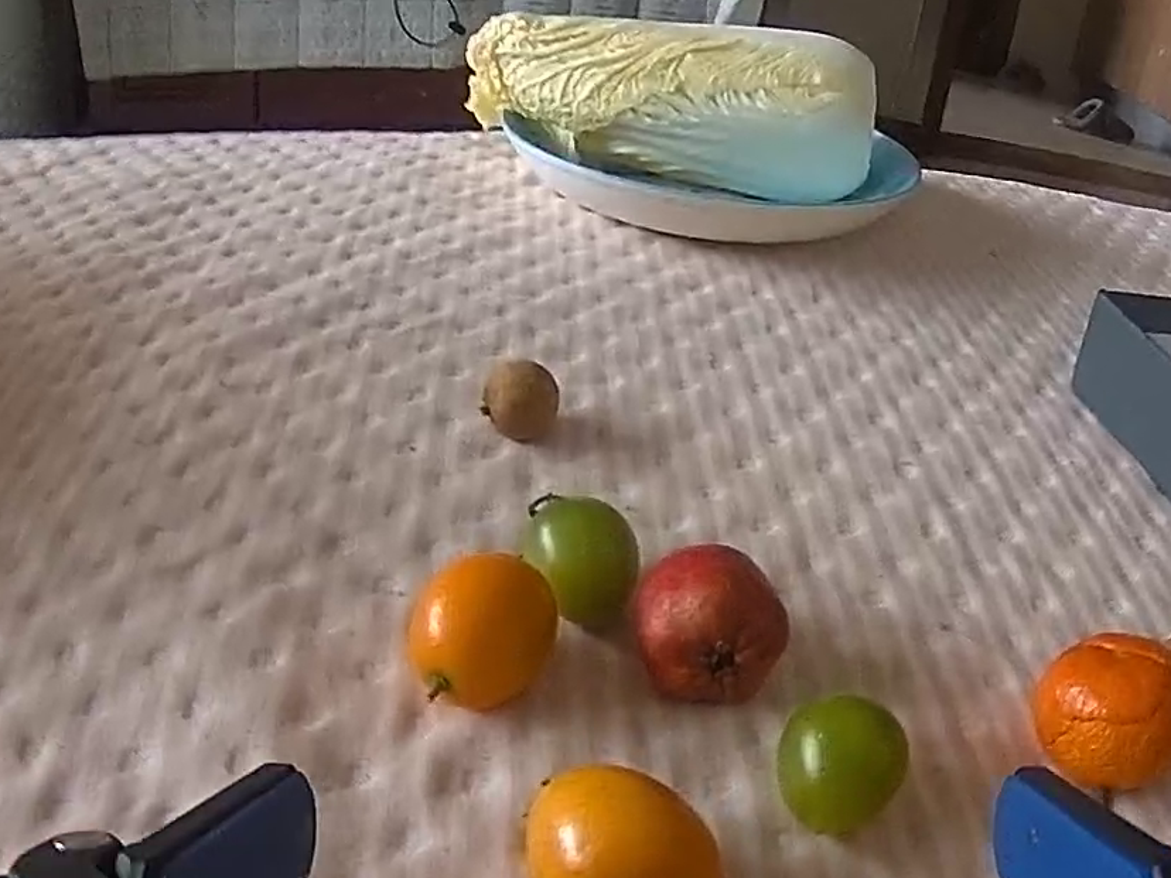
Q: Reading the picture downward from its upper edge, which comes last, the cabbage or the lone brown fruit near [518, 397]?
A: the lone brown fruit
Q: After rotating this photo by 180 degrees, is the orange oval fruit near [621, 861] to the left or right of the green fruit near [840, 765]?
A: right
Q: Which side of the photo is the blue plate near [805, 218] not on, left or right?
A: left
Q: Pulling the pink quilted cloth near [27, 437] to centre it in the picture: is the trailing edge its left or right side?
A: left
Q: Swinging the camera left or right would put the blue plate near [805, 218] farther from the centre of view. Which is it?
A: left
